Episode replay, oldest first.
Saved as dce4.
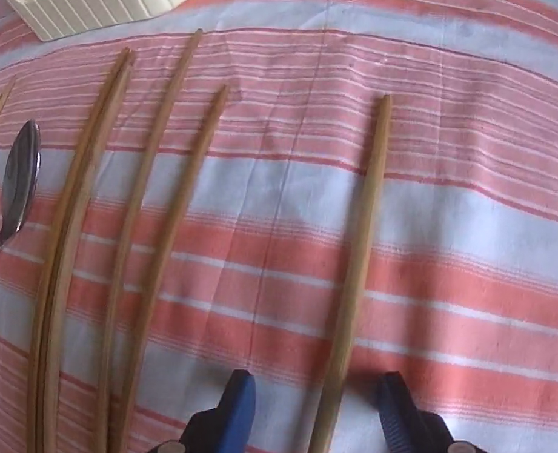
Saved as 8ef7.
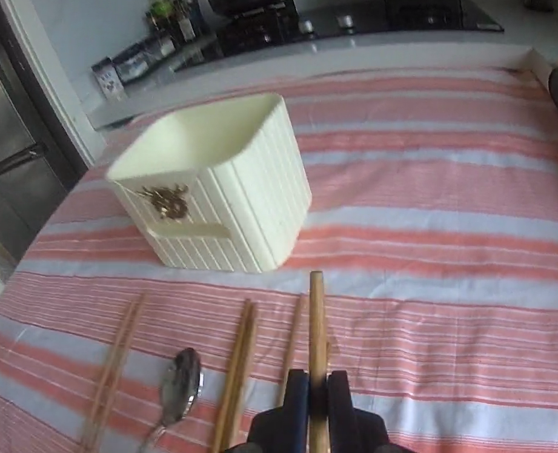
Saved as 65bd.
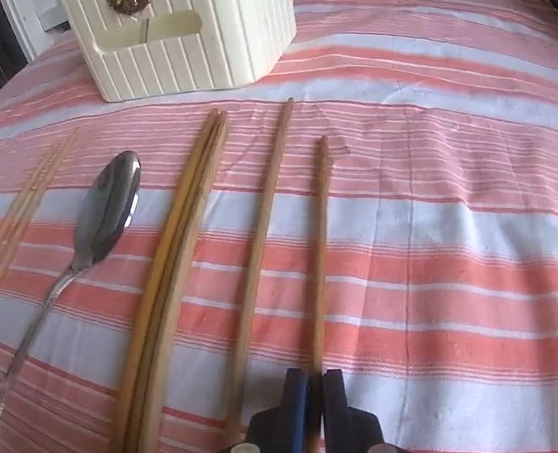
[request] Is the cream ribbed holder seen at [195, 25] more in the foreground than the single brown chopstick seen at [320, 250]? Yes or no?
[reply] no
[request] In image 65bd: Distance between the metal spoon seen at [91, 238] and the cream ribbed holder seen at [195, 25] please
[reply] about 14.9 centimetres
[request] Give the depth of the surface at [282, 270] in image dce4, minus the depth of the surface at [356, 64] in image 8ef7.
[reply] -48.9 centimetres
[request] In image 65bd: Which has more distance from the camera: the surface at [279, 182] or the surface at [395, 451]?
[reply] the surface at [279, 182]
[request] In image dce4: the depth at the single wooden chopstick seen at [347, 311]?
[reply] about 12.1 centimetres
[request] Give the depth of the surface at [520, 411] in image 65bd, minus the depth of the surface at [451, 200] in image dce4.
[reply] -3.2 centimetres
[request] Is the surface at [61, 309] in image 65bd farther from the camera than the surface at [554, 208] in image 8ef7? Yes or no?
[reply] no
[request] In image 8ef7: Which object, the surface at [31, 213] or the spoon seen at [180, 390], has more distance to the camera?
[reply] the surface at [31, 213]
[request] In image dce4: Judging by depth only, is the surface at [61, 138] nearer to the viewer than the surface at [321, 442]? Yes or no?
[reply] no
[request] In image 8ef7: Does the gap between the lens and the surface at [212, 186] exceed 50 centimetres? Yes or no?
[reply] no
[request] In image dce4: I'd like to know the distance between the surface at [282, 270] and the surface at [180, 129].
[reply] about 8.4 centimetres
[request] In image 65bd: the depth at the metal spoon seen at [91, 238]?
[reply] about 16.9 centimetres
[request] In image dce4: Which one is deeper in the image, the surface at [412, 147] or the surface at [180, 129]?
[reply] the surface at [180, 129]
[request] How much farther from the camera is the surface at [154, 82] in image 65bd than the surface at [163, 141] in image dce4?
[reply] 9.4 centimetres
